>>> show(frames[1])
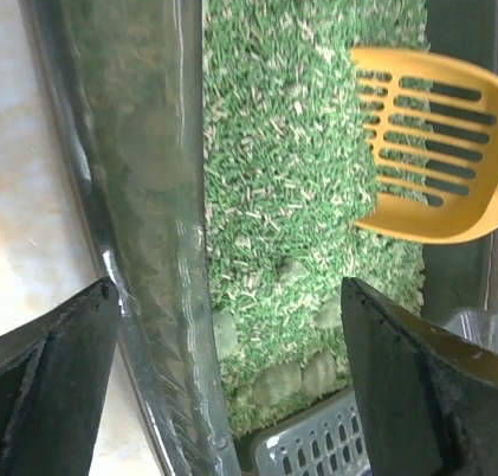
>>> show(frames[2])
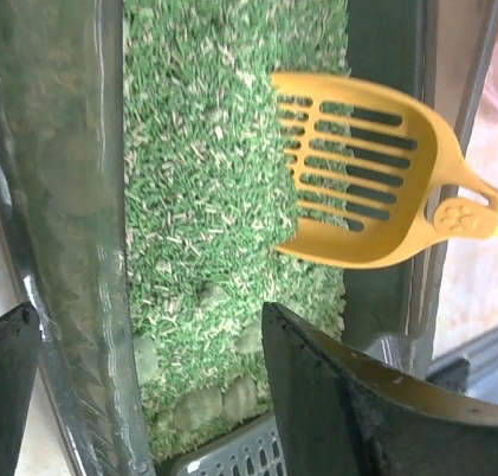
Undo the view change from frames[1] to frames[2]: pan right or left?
Left.

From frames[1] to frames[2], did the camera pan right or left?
Right.

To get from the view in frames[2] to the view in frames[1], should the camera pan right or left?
Left.

